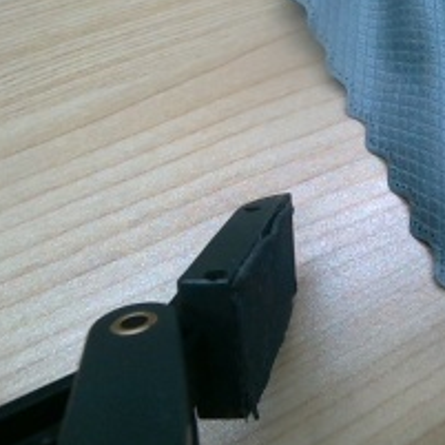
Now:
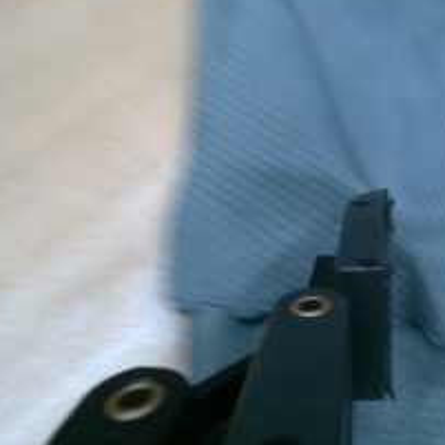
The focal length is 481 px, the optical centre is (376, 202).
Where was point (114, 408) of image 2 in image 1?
on the gripper
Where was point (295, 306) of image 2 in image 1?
on the gripper
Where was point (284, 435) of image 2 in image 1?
on the gripper
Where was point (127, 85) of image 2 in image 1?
out of view
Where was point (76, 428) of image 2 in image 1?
on the gripper
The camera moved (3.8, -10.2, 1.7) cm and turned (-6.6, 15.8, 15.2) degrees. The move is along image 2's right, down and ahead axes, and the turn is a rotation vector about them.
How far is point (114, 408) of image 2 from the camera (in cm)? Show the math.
Match in image 1: it moves with the camera, so can't triangulate
Depth by eye: about 5.6 cm
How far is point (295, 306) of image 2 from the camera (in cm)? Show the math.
Match in image 1: it moves with the camera, so can't triangulate
Depth by eye: about 7.1 cm
